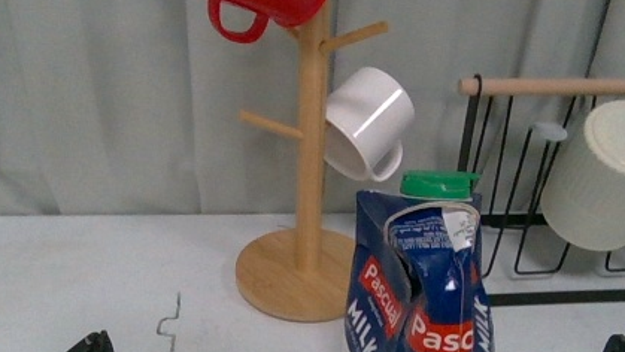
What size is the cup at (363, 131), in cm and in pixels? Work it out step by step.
Real size: about 8.8 cm
Edge pixels: (350, 176), (381, 72)
Size in pixels = sqrt((381 - 350)^2 + (176 - 72)^2) = 109 px
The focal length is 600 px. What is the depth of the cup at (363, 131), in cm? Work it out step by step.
Distance = focal length * real size / size in pixels = 600 * 8.8 / 109 = 48.4 cm
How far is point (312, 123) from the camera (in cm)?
44.3
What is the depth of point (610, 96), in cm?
50.0
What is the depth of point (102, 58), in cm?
50.0
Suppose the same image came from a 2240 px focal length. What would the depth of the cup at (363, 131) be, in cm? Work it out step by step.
Distance = focal length * real size / size in pixels = 2240 * 8.8 / 109 = 180.8 cm
